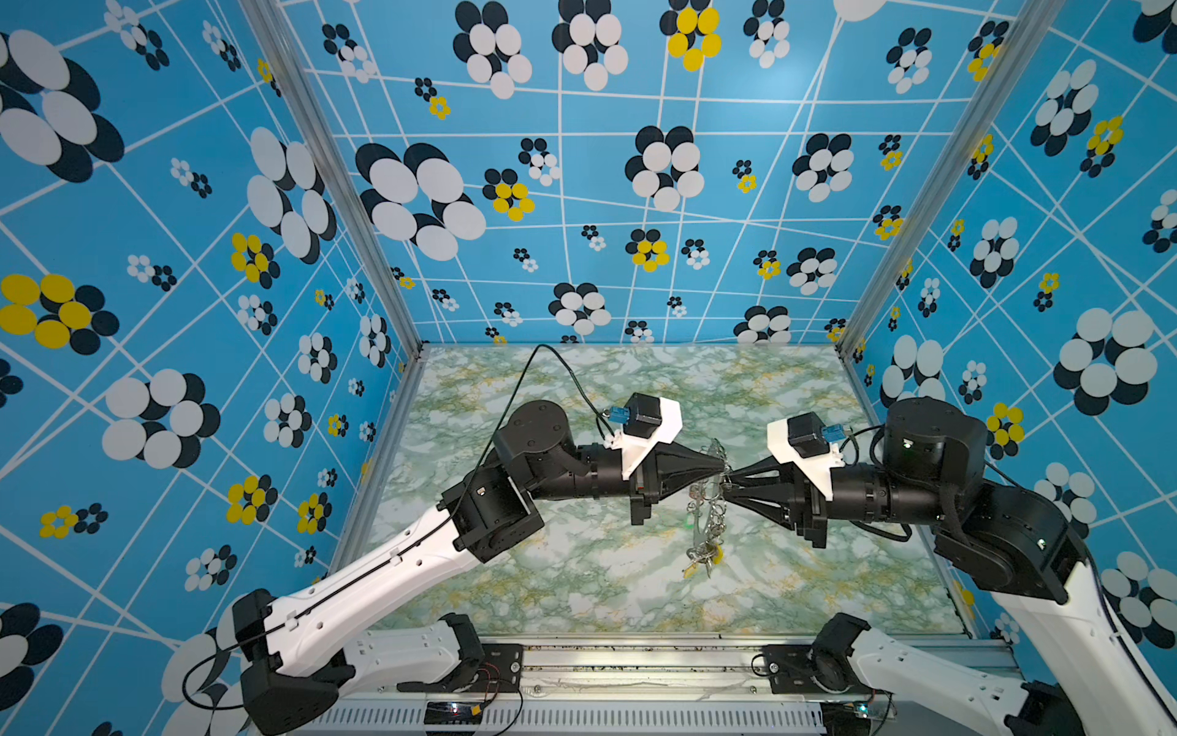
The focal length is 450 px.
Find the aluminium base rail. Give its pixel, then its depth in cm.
(575, 689), 73.3 cm
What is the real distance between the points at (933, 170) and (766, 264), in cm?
34.8
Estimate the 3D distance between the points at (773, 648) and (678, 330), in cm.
75.8
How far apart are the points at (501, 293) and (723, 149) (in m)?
0.597
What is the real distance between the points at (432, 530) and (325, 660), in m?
0.145
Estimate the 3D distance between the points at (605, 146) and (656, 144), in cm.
10.0
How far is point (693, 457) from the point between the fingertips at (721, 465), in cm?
3.6
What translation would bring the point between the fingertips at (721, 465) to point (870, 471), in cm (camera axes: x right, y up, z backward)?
13.6, -0.1, 3.5
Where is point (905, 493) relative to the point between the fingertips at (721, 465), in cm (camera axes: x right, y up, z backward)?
15.8, -1.7, 5.4
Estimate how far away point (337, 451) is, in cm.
92.1
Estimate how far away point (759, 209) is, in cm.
96.3
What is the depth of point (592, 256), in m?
1.056
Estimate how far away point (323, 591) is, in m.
0.411
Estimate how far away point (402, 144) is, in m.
0.863
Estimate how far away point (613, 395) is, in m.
1.120
